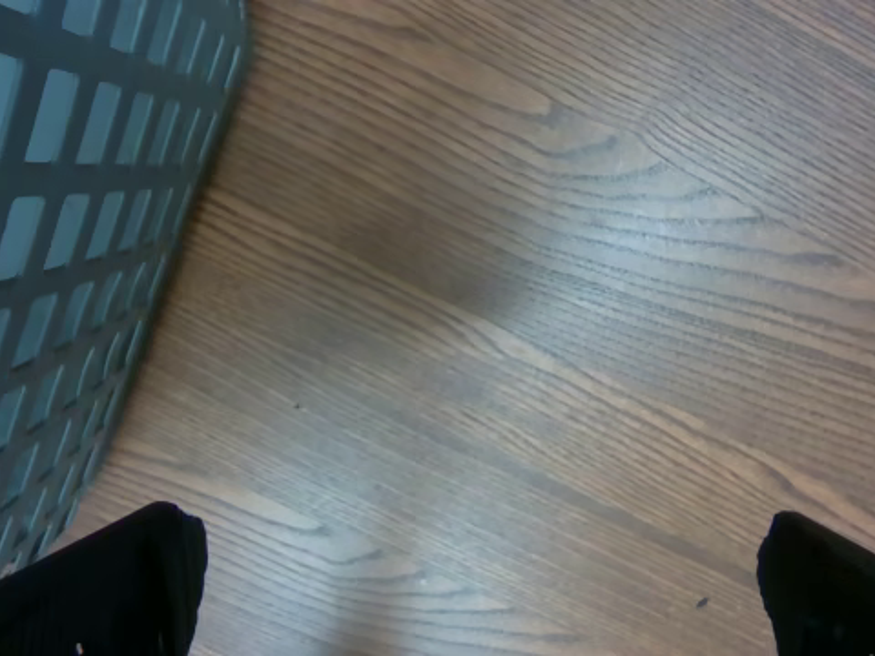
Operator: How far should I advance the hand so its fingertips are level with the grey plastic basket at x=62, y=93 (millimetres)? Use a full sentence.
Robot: The gripper's remaining advance to be level with the grey plastic basket at x=62, y=93 is 101 millimetres.
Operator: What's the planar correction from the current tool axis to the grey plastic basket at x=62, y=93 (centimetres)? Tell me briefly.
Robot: Move the gripper 11 centimetres left and 6 centimetres up.
